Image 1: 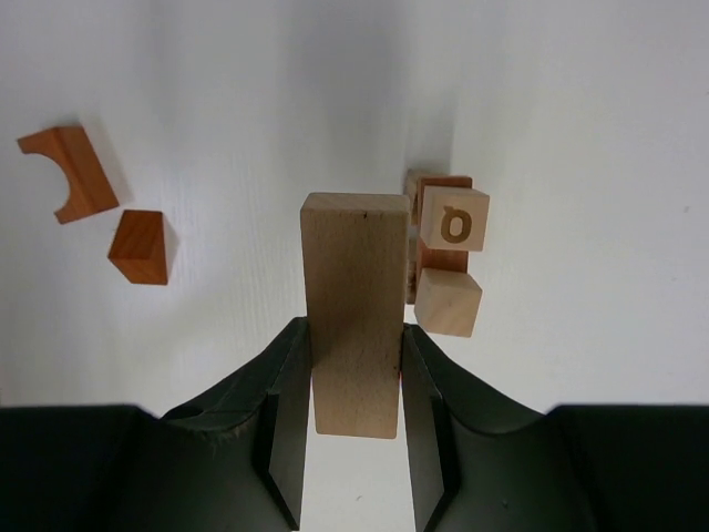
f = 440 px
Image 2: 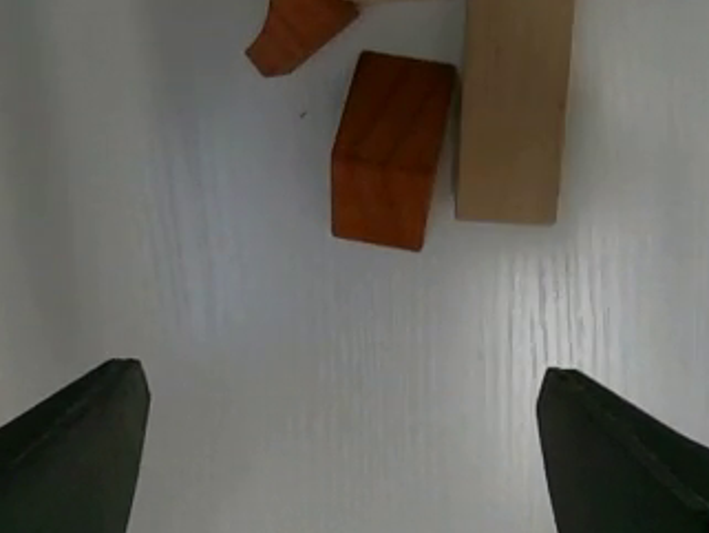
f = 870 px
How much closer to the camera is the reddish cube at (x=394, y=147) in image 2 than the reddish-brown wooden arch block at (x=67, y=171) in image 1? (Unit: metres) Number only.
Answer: 0.042
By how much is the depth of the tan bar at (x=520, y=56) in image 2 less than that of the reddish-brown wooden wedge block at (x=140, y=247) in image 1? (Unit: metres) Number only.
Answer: 0.067
